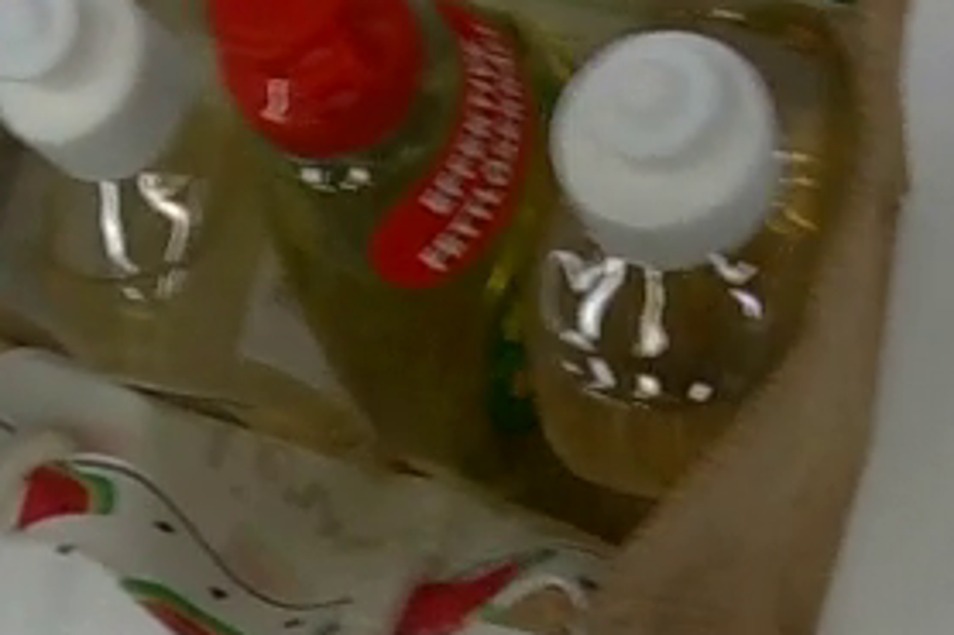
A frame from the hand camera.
**Question:** How wide is the white cap located at column 664, row 128, so I know how far to open the claw? Round it. Don't use digits.
**Answer:** three centimetres

**Question:** How far does the camera sit from the white cap located at column 664, row 128? Round it. Don't use digits.
**Answer:** nineteen centimetres

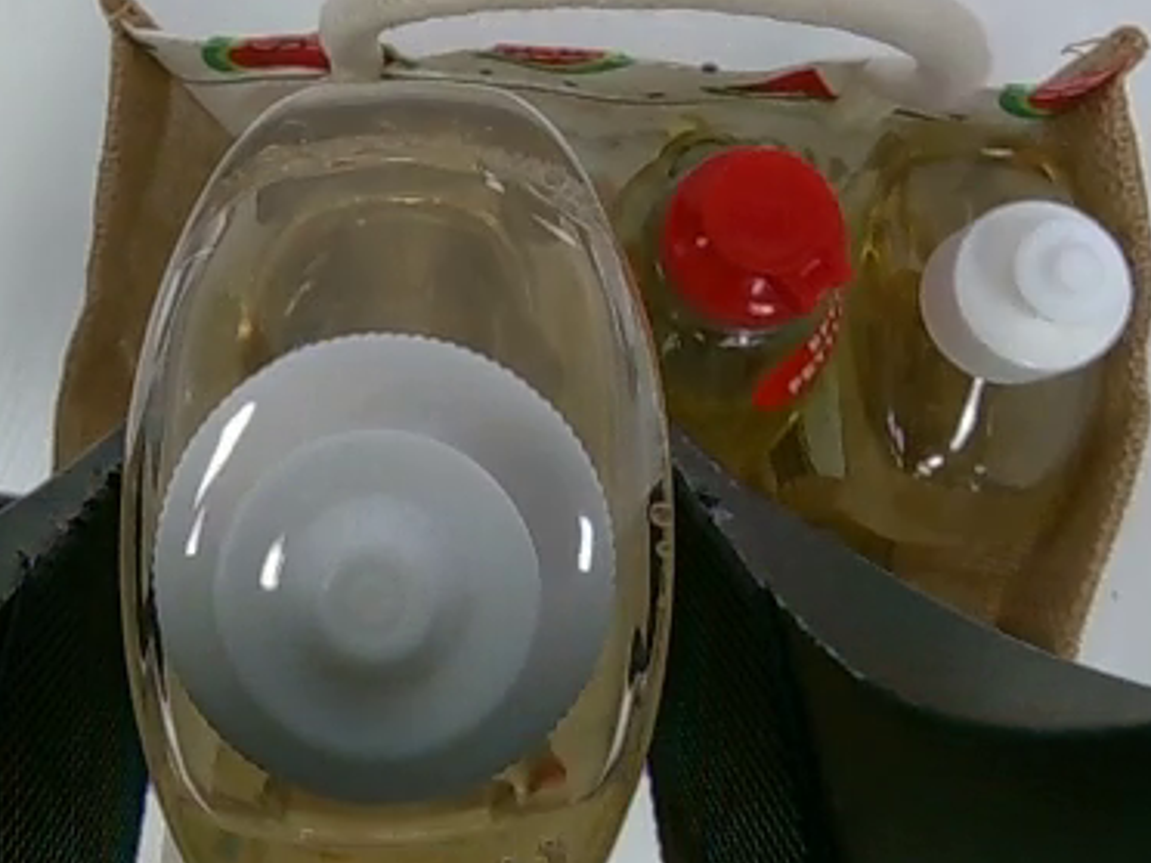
**Question:** How wide is the red cap located at column 756, row 242, so I know how far to open the claw? Round it. Don't use digits.
**Answer:** three centimetres

**Question:** How far does the camera sit from the white cap located at column 1025, row 298? Round it. Don't use digits.
**Answer:** twenty centimetres

